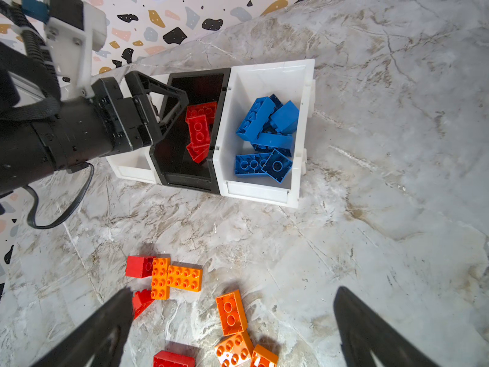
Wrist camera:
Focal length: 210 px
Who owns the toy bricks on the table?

The photo doesn't show who owns the bricks, so I can't tell.

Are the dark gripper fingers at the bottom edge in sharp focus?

No, they are blurry.

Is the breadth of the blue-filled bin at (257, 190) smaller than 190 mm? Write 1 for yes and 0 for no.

1

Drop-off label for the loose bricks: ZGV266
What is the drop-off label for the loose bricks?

The drop-off label for the loose bricks is ZGV266.

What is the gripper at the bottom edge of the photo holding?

Nothing, its fingers are apart.

